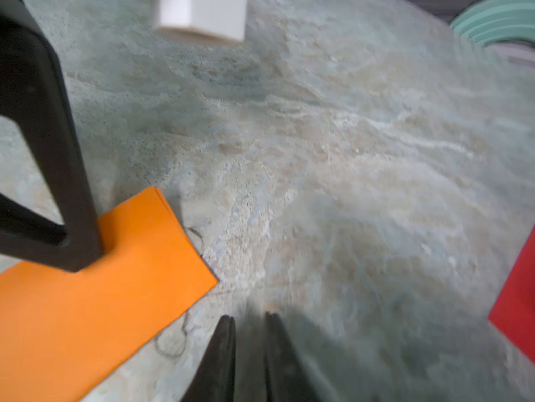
In the wrist camera image, the vertical offset of the orange paper near (32, 336) from the gripper's pointing line is 1 millimeter down.
The TCP must translate sideways to align with the orange paper near (32, 336), by 89 millimeters left.
